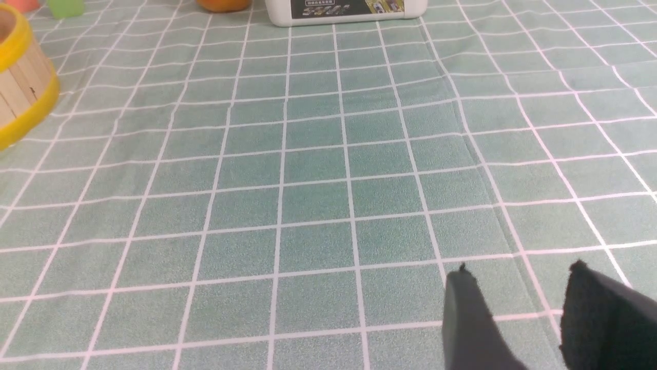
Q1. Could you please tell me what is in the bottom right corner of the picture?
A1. Dark gripper fingers

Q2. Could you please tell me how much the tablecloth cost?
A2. I'm afraid the photo doesn't show what the tablecloth cost.

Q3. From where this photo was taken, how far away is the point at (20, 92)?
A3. Roughly 0.397 metres.

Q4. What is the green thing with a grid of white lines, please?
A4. A checked cloth

